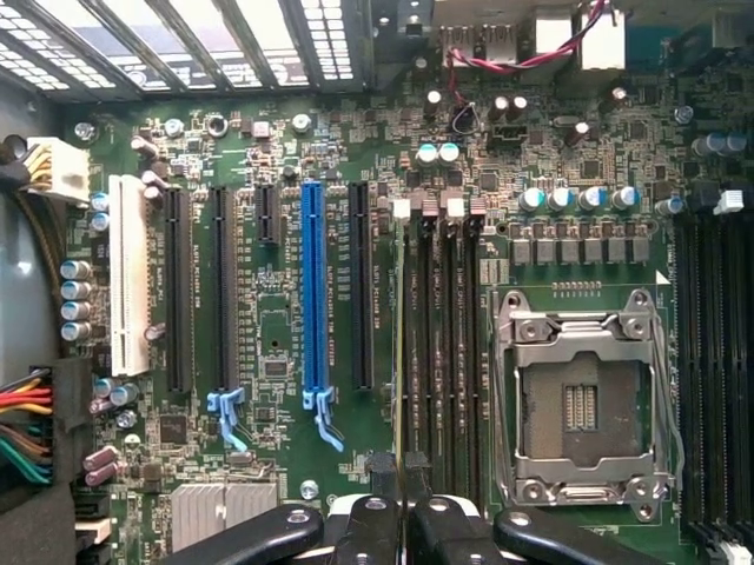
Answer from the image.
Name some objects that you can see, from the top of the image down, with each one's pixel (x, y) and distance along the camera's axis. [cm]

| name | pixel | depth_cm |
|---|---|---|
| green computer motherboard | [429, 228] | 20.3 |
| multicolored power cable | [24, 447] | 17.8 |

